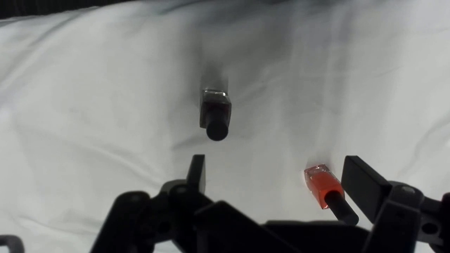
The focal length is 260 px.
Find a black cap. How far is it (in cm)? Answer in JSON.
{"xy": [342, 211], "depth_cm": 24.7}
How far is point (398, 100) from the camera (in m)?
0.287
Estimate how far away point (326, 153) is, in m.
0.305
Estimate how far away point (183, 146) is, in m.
0.286
